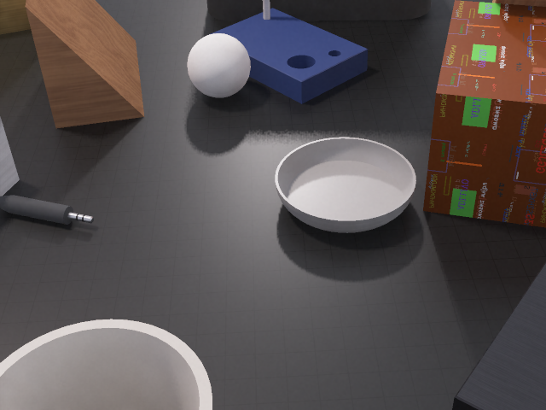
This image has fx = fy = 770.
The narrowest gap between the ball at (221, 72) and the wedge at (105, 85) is 0.03 meters.
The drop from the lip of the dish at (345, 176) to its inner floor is 0.01 meters.
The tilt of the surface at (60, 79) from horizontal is 90°.
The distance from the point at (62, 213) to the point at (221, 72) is 0.14 meters.
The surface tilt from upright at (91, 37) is 34°.
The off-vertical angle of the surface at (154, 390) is 5°.
